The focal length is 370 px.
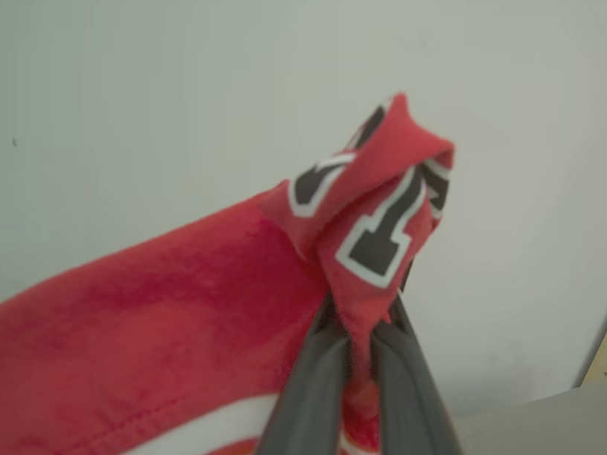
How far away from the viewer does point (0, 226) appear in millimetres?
400

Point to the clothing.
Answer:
(369, 210)

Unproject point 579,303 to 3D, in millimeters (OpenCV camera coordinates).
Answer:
(589, 161, 674)

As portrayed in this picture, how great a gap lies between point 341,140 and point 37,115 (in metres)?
0.305

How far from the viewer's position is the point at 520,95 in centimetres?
50.1

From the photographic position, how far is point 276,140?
1.458 ft

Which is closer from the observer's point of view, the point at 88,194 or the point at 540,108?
the point at 88,194

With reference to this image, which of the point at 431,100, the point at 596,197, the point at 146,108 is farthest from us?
the point at 596,197

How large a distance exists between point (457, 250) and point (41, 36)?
556 mm

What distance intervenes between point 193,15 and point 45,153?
0.648 ft

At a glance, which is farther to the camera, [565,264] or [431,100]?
[565,264]

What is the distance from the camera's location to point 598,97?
0.529 meters

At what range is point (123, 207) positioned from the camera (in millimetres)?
424

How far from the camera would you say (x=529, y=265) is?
0.600 m

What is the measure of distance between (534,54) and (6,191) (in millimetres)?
659

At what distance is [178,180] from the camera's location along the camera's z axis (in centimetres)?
43.0

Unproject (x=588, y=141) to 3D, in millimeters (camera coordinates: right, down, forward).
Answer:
(485, -152, 552)

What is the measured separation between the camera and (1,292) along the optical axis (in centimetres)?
41.6
